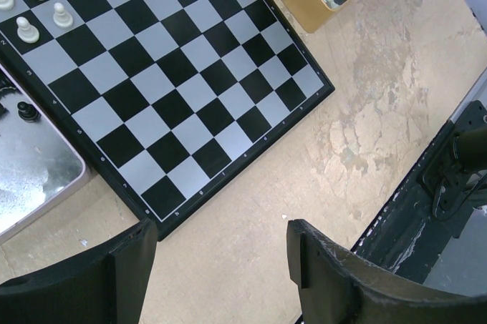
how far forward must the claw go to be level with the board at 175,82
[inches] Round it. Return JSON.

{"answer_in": 8}

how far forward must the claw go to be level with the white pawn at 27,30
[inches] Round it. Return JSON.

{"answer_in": 7}

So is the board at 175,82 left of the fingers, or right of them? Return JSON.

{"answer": "left"}

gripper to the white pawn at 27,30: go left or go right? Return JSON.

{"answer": "left"}

